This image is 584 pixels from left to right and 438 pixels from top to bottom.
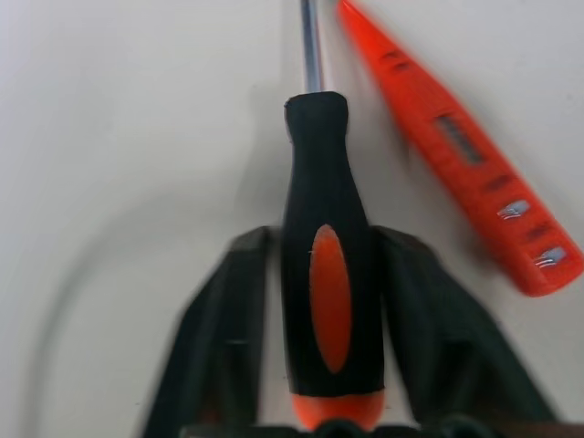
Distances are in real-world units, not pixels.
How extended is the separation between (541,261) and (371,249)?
0.040 m

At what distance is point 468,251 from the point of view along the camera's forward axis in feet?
0.326

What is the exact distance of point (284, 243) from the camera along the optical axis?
91mm

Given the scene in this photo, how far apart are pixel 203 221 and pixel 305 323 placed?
0.153ft

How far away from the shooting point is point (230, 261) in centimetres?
7.8

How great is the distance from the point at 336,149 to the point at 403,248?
0.033 metres

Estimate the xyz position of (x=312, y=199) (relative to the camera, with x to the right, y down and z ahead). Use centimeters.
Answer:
(0.5, -0.5, 8.9)

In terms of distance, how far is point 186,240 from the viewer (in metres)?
0.108

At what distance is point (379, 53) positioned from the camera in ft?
0.355

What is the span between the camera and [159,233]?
0.358 ft

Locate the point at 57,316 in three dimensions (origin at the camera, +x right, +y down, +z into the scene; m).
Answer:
(-0.069, 0.028, 0.105)

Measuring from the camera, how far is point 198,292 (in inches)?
2.86

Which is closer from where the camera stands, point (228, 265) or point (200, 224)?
point (228, 265)

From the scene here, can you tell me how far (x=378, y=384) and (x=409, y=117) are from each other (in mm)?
71

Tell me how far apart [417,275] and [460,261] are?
34 millimetres

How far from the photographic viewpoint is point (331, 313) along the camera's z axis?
0.081 metres

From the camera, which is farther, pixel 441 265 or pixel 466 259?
pixel 466 259

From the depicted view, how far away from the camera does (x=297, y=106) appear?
0.103m

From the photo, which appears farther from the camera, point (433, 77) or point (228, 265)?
point (433, 77)

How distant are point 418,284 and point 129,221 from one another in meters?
0.087

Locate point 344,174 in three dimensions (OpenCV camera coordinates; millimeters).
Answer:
(14, -12, 93)
